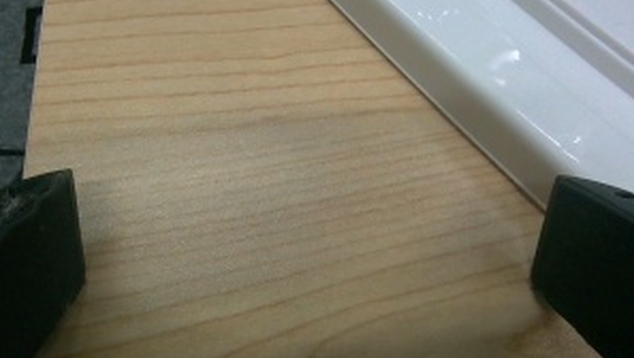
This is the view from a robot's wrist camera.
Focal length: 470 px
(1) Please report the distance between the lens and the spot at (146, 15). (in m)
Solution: 0.124 meters
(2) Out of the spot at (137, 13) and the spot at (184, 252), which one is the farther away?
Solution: The spot at (137, 13)
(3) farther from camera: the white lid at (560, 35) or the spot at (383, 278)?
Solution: The white lid at (560, 35)
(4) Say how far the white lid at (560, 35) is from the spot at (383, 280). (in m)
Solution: 0.082 meters
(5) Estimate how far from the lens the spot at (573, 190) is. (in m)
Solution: 0.080 meters
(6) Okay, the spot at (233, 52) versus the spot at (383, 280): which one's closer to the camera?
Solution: The spot at (383, 280)
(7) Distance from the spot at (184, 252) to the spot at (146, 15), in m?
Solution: 0.069 meters
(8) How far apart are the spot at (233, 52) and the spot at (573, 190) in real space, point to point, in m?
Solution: 0.084 meters
